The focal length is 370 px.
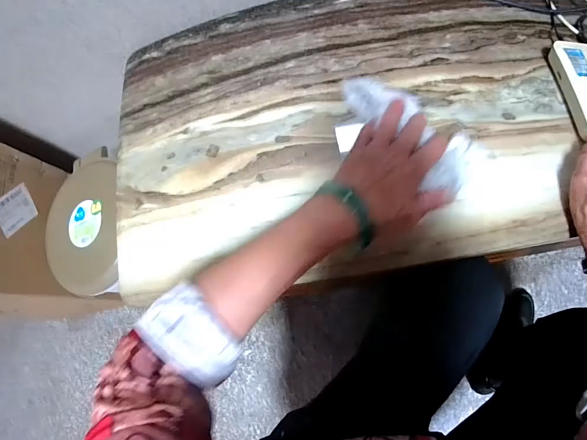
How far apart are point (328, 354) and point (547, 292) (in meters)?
0.532

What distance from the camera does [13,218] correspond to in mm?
559

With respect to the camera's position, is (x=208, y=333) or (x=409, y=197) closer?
(x=208, y=333)

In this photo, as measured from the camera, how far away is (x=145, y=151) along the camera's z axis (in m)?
0.445

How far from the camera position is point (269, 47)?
0.440 meters

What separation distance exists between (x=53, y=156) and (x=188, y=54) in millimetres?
407

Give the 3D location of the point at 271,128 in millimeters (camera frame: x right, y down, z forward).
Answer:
(-25, -105, 410)

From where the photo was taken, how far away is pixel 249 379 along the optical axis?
0.778 meters

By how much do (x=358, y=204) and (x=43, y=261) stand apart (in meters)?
0.654

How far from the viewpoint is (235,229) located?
38.5cm

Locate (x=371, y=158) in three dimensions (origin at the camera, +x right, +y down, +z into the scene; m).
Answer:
(0.070, -0.057, 0.325)

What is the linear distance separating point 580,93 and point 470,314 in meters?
0.295

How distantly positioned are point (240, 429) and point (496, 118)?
0.814 metres

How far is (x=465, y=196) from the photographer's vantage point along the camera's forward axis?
34.2 cm

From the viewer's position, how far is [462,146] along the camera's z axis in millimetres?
338

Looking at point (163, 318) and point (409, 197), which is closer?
point (163, 318)

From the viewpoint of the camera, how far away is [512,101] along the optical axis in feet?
1.174

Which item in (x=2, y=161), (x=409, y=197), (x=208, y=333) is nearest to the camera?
(x=208, y=333)

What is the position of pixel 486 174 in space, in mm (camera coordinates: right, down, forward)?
(200, -53, 342)

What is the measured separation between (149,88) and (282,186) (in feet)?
0.855

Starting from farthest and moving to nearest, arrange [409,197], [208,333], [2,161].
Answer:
[2,161] → [409,197] → [208,333]

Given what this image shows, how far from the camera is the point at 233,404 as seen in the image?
0.778 m
